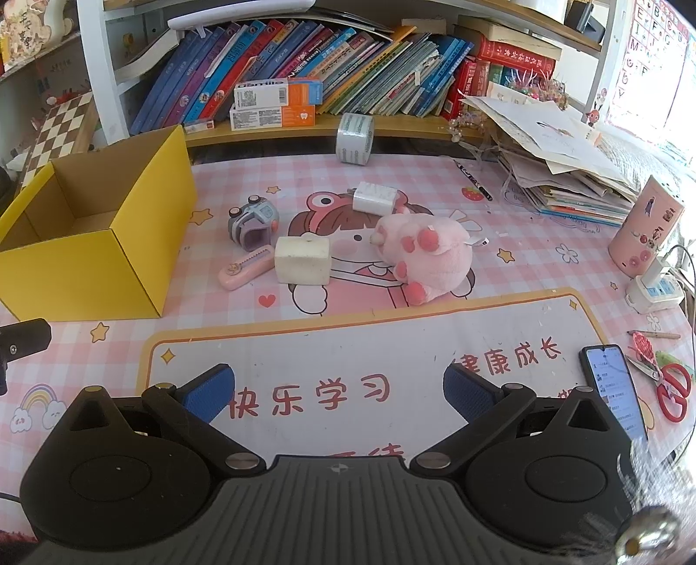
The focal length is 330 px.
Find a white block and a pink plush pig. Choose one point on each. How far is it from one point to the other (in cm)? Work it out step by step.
White block: pixel (303, 260), depth ≈ 30.5 cm
Pink plush pig: pixel (429, 250), depth ≈ 28.0 cm
Offset across the image ≈ 11.4 cm
Depth offset = 30.5 − 28.0 = 2.5 cm
Straight-line distance = √(offset across the image² + depth offset²) = √(11.4² + 2.5²) = 11.7 cm
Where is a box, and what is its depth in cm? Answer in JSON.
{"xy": [92, 234], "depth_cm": 20.2}
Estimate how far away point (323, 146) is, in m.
0.560
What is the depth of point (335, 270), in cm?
34.6
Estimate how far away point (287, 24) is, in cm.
40.8
